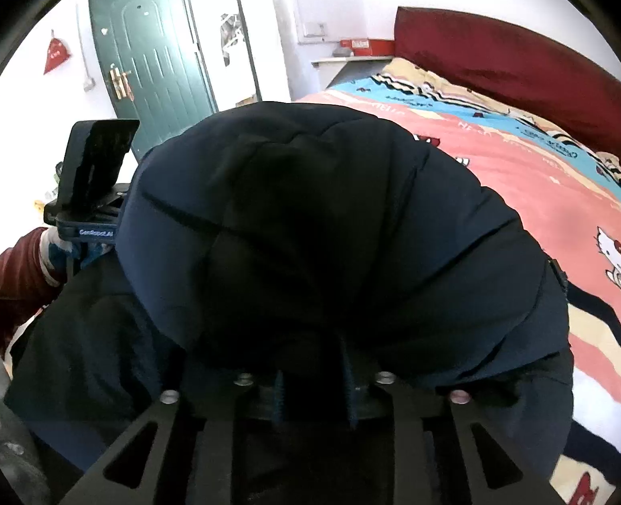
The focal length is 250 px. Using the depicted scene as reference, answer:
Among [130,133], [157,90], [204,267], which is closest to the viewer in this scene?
[204,267]

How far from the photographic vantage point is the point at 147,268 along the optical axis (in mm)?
92

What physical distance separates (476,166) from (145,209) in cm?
51.2

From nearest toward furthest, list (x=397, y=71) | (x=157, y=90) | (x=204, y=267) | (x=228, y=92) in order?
(x=204, y=267)
(x=397, y=71)
(x=157, y=90)
(x=228, y=92)

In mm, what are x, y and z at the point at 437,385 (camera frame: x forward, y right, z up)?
(94, 60, -62)

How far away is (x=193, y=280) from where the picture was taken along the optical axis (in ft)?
0.294

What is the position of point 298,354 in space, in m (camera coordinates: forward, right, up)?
(0.092, -0.005, -0.040)

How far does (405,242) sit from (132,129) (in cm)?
27.9

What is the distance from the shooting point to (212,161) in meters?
0.096

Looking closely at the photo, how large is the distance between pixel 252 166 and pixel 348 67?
4.484 feet

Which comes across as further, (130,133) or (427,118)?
(427,118)

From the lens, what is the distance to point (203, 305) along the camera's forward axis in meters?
0.089

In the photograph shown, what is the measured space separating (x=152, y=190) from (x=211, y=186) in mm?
30

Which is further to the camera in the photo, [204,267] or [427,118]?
[427,118]

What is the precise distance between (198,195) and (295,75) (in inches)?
52.87

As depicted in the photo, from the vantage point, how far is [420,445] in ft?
0.140

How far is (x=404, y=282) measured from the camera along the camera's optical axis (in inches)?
3.95

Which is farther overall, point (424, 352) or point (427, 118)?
point (427, 118)

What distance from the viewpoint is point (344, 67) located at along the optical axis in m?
1.031

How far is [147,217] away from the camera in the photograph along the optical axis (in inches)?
3.58

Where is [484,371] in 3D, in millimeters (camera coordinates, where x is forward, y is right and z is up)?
(88, 85, -57)

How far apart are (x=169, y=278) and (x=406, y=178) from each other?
0.374 ft

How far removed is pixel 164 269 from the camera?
9.0 centimetres
